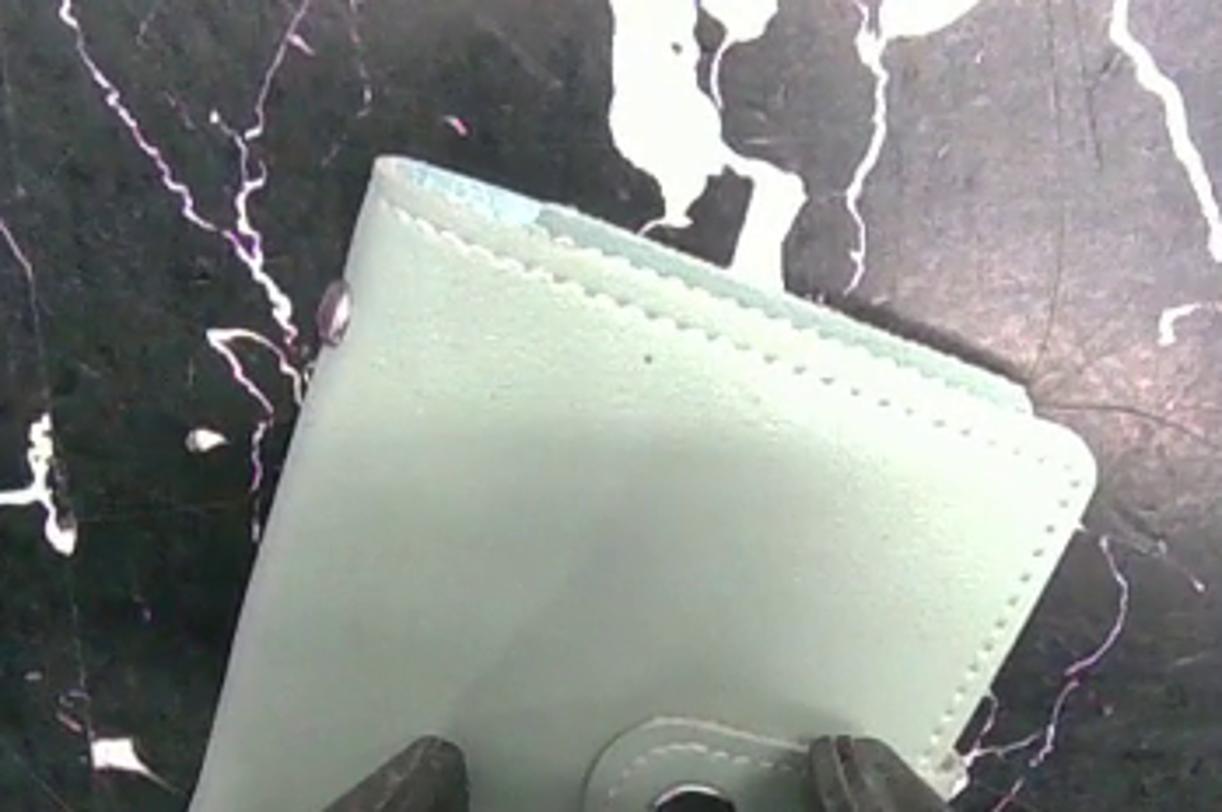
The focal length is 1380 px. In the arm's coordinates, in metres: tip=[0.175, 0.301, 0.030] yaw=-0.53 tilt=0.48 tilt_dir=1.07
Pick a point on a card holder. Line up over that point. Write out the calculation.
Card holder: at (632, 523)
Spot straight below the gripper: (635, 759)
Offset right in the image: about 0.000 m
Offset up in the image: about 0.026 m
Image right, in the arm's axes = (cos(yaw), sin(yaw)) = (cos(-0.53), sin(-0.53)) = (0.863, -0.506)
Image up, in the arm's axes = (-sin(yaw), cos(yaw)) = (0.506, 0.863)
Move = offset right * image right + offset up * image up = 0.000 * (0.863, -0.506) + 0.026 * (0.506, 0.863) = (0.013, 0.022) m
Target = tip + move = (0.175, 0.301) + (0.013, 0.022) = (0.188, 0.323) m
Distance to move = sqrt(0.013^2 + 0.022^2) = 0.026 m
Lined up to begin with (within 0.02 m)? 0.026 >= 0.02, so no
